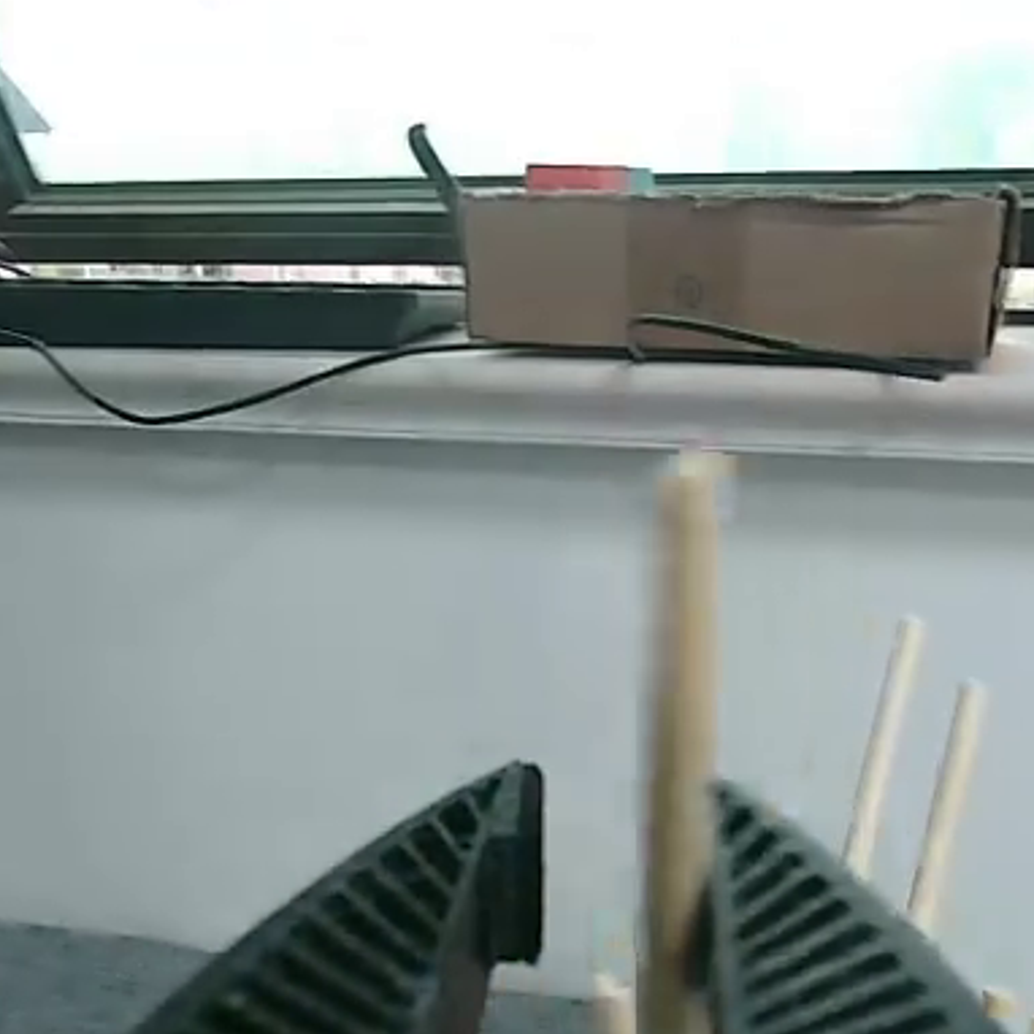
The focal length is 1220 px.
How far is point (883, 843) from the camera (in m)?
0.479
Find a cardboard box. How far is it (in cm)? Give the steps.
Location: (729, 274)
Edge pixels: (466, 281), (1002, 281)
Size in the image = 1002 - 466 = 536 px
Actual size ≈ 17.8 cm
Depth = focal length · actual size / size in the image = 1220 · 17.8 / 536 = 40.5 cm
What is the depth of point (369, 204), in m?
0.774
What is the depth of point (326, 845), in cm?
53.7
